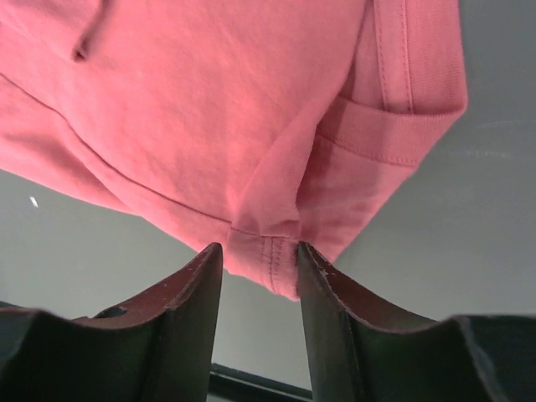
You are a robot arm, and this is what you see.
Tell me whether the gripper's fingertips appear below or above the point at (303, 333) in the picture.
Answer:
The gripper's fingertips appear above the point at (303, 333) in the picture.
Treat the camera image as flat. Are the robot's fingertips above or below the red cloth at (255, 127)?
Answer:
The robot's fingertips appear below the red cloth at (255, 127) in the camera image.
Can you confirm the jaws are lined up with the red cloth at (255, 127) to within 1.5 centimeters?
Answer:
No.
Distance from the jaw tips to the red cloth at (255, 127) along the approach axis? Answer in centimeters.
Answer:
The red cloth at (255, 127): 4.9 centimeters.
